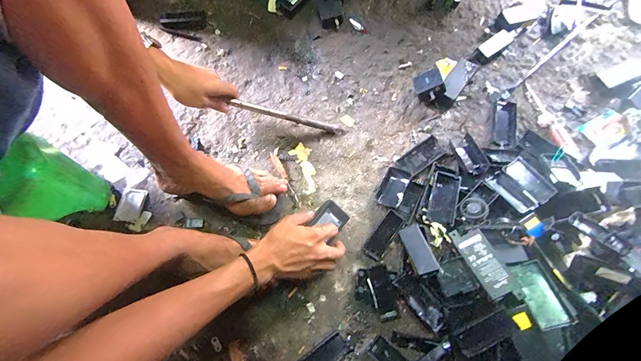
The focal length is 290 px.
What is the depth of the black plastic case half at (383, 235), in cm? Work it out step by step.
Opposite edges: (397, 213), (368, 257)
Real size ≈ 9.7 cm
Size in the image = √((397 - 368)² + (257 - 213)²) = 53 px
Depth = focal length × real size / size in the image = 290 × 9.7 / 53 = 53.1 cm
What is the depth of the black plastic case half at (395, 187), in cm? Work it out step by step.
Opposite edges: (401, 169), (385, 207)
Real size ≈ 8.0 cm
Size in the image = √((401 - 385)² + (207 - 169)²) = 41 px
Depth = focal length × real size / size in the image = 290 × 8.0 / 41 = 56.6 cm
